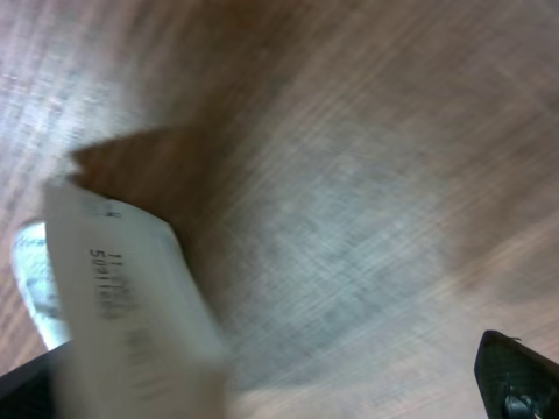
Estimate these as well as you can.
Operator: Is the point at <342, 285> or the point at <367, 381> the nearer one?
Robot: the point at <342, 285>
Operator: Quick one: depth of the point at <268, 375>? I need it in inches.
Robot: 5 inches
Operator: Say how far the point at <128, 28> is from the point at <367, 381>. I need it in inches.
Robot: 5 inches
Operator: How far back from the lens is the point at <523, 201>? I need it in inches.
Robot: 3 inches
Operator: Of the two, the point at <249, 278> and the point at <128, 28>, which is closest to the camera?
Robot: the point at <128, 28>
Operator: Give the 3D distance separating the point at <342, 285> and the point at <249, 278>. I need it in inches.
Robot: 1 inch
